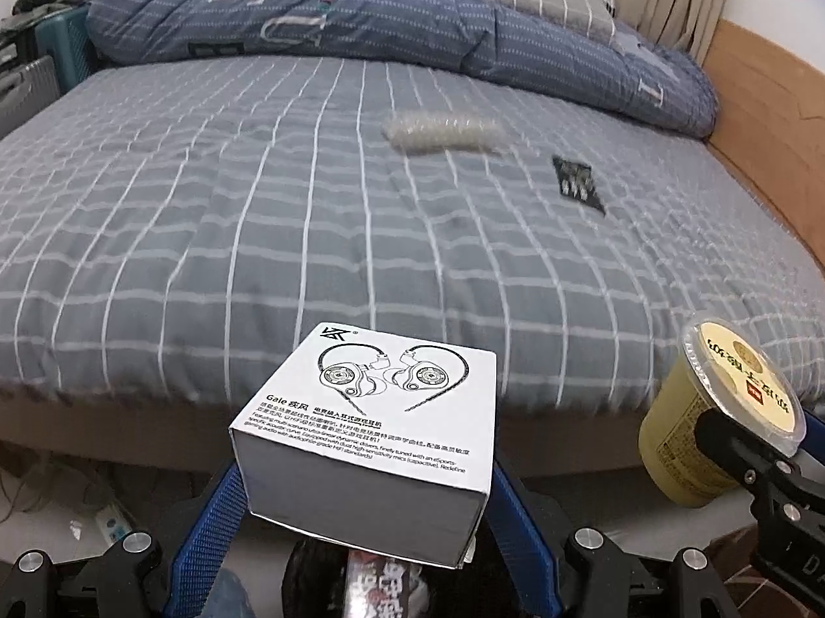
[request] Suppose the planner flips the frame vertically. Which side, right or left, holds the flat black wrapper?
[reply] Right.
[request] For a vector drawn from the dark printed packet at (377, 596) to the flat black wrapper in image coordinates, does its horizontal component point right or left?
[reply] Right.
